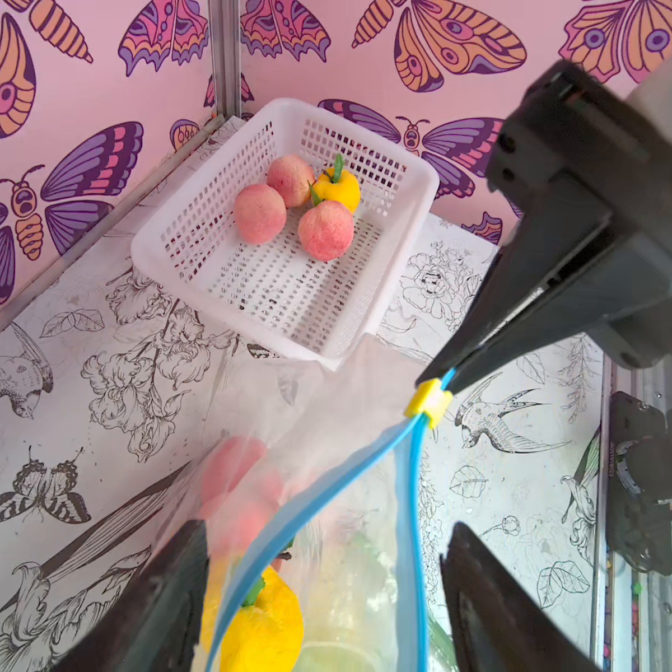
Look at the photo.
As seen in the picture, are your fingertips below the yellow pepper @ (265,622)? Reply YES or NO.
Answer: NO.
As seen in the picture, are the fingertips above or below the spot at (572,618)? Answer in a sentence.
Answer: The fingertips appear above the spot at (572,618) in the picture.
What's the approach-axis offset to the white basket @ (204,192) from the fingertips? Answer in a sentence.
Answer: Counting only the direction the gripper points, the white basket @ (204,192) is ahead of the jaw tips by 413 millimeters.
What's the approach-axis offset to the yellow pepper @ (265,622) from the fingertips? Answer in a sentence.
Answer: Counting only the direction the gripper points, the yellow pepper @ (265,622) is ahead of the jaw tips by 45 millimeters.
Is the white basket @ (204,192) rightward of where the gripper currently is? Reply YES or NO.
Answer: NO.
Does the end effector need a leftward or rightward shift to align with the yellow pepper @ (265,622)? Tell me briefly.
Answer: Measured against the claw, the yellow pepper @ (265,622) lies left.
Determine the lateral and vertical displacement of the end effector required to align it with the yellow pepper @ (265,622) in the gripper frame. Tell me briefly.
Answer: You'd move 32 millimeters left and 123 millimeters down.
